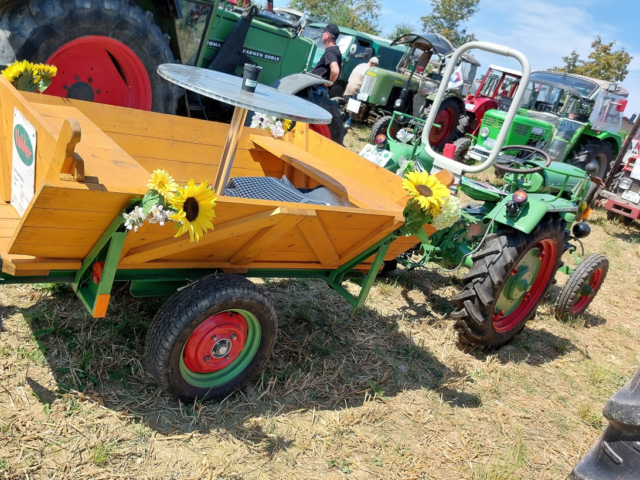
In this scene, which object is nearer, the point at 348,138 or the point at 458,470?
the point at 458,470

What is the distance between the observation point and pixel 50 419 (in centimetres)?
239

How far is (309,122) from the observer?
251cm

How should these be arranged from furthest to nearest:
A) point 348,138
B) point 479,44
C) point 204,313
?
point 348,138
point 479,44
point 204,313

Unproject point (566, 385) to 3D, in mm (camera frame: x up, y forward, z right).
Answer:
(-1080, 3938, 1831)

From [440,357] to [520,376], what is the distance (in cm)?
62

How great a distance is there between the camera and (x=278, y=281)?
4.19 meters

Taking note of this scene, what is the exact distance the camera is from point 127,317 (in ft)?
10.3

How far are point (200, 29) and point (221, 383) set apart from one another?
3862mm

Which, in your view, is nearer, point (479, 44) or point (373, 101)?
point (479, 44)

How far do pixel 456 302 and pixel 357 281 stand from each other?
2.69 ft

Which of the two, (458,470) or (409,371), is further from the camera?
(409,371)

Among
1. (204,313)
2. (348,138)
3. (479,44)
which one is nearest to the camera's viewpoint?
(204,313)

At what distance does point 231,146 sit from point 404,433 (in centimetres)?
185

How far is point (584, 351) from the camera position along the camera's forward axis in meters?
4.49

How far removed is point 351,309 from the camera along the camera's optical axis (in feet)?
13.5

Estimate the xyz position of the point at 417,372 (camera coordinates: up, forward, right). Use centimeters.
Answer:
(-90, 359, 66)

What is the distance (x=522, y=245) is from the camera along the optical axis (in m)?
3.72

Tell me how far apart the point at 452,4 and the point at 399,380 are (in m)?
38.7

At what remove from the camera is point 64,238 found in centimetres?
216

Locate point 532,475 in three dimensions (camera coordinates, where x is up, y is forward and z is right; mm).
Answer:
(-1317, 2970, 1191)

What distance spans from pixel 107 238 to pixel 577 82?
10.0 m

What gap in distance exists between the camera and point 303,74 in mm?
6047
